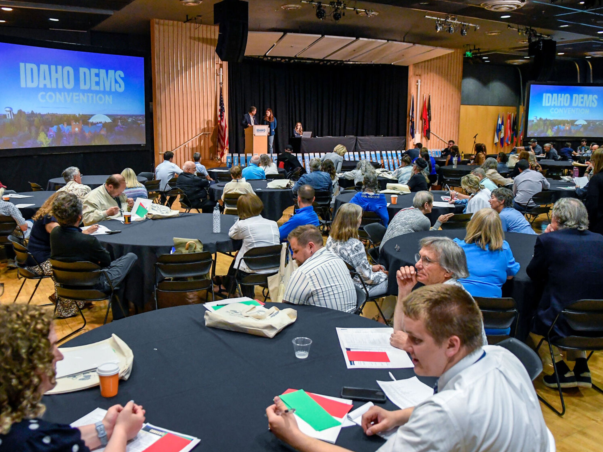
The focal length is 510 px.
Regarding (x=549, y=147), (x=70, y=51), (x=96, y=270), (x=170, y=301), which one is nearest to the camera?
(x=96, y=270)

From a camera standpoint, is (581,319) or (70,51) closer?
(581,319)

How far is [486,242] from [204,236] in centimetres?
254

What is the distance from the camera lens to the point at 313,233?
3225 millimetres

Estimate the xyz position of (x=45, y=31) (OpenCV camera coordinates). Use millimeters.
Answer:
(-6750, -5136, 13057)

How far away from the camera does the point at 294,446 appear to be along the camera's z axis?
159 cm

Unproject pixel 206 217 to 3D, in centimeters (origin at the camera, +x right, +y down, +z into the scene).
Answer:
(-110, -10, 578)

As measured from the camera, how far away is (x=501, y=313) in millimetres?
3262

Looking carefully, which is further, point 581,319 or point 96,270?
point 96,270

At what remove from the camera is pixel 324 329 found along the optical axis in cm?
256

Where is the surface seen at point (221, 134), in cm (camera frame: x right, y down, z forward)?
(-219, -252, 1381)

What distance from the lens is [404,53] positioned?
1692 cm

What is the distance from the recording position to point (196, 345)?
7.78 ft

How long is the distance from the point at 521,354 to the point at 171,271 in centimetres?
280

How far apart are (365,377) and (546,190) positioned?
7.90 meters

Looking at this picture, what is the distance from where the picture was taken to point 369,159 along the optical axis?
1697 centimetres

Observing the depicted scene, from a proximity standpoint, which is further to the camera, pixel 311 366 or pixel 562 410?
pixel 562 410

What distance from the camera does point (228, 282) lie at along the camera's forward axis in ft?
16.8

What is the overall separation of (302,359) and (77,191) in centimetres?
507

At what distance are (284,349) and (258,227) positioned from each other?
8.12 ft

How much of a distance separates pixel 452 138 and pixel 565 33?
5.23 meters

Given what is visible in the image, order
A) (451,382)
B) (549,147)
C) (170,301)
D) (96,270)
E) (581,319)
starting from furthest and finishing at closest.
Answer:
(549,147)
(170,301)
(96,270)
(581,319)
(451,382)

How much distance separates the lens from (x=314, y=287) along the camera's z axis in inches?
116
